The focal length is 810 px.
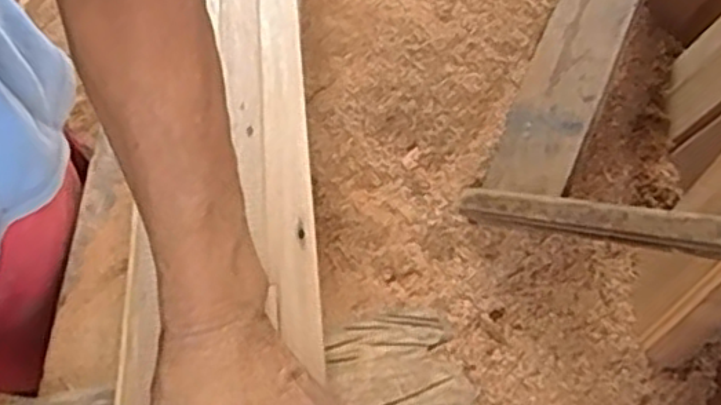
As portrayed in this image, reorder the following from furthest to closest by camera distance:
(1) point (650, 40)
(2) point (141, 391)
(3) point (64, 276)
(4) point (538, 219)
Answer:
(1) point (650, 40)
(4) point (538, 219)
(3) point (64, 276)
(2) point (141, 391)

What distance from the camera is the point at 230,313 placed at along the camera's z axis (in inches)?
16.63

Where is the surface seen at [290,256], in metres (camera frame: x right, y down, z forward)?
(-0.048, 0.035, 0.561)

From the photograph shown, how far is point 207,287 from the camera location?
1.366ft

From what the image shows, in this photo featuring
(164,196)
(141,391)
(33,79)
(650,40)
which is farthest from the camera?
(650,40)

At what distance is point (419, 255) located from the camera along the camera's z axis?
0.886 meters

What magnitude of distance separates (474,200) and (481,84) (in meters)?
0.149

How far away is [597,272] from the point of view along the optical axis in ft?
2.848

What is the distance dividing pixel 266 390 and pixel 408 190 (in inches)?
20.41

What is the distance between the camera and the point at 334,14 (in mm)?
971

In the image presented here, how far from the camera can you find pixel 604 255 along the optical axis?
2.859 feet

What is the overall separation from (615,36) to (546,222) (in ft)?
0.801

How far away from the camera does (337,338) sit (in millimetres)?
577

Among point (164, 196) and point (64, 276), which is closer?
point (164, 196)

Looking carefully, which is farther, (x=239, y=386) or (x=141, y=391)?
(x=141, y=391)

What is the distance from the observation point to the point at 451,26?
3.150ft

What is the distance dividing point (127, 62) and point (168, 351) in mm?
146

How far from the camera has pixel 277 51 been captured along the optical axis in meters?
0.671

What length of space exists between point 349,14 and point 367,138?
0.536 feet

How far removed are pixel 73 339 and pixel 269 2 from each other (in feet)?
1.039

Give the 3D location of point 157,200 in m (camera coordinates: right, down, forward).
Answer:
(-0.102, -0.002, 0.413)

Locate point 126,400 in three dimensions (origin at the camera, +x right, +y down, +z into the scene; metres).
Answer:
(-0.139, 0.114, 0.500)

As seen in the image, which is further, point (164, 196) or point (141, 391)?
point (141, 391)
